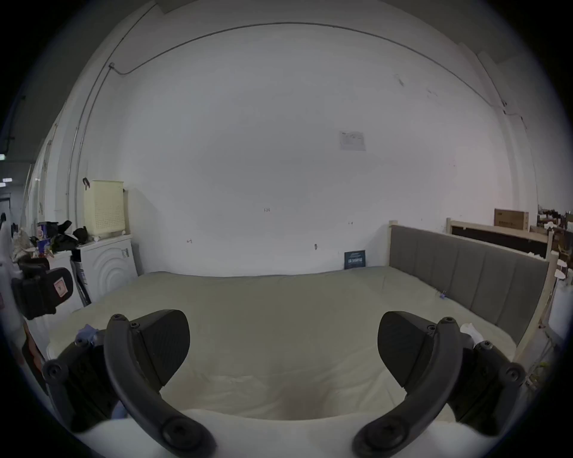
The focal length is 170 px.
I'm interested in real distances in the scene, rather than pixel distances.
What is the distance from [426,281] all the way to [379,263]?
1.759 feet

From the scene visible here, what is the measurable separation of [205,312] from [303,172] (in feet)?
3.449

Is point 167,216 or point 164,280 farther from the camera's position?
point 167,216

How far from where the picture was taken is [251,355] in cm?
44.0

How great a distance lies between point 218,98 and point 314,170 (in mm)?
1025

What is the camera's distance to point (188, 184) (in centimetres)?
114.6

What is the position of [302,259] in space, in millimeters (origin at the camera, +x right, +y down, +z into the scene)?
(113, 220, 1213)

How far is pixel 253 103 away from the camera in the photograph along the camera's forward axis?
3.542 feet

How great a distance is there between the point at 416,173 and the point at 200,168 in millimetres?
1789

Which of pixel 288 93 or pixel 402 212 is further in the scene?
pixel 402 212

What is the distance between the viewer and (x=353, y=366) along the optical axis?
14.35 inches

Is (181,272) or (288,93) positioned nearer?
(288,93)

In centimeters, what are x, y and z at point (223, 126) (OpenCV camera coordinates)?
(-48.4, -79.7, 110.1)

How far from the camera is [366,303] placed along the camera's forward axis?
2.253 feet

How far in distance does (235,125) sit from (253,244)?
924mm

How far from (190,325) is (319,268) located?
3.059 ft

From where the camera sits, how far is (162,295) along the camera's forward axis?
2.589 feet

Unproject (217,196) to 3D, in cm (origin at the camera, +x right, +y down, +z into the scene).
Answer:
(-50.3, -23.8, 116.0)

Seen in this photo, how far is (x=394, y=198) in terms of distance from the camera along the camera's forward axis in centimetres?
117.0

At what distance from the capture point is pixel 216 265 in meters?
1.208

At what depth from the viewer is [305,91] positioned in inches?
41.84
